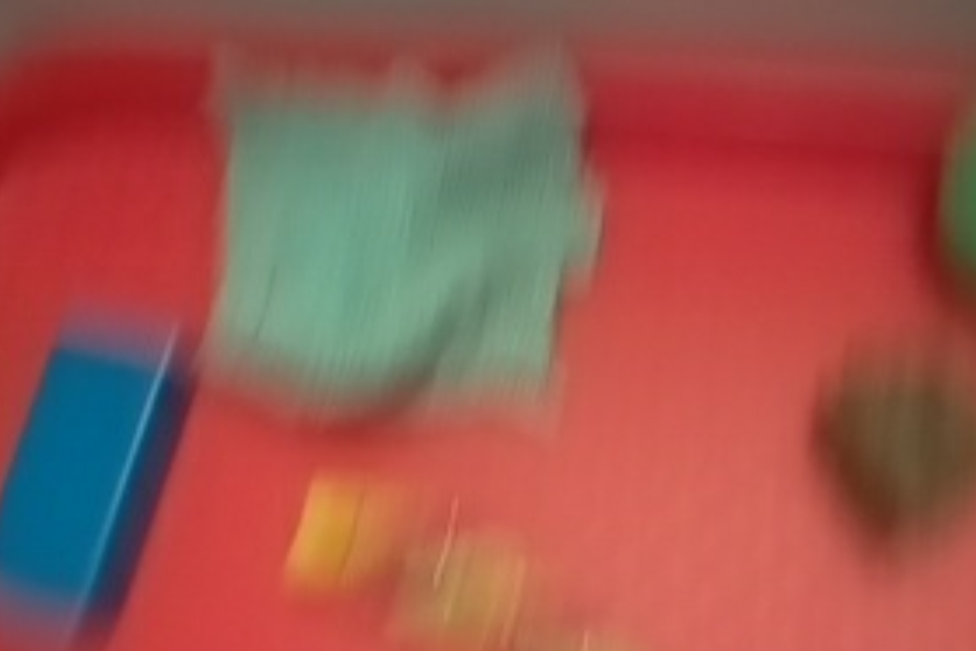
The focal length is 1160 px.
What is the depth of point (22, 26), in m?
0.306
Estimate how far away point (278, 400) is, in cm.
28.1
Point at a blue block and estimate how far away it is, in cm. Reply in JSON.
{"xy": [78, 502], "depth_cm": 26.9}
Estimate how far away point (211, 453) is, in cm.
28.0
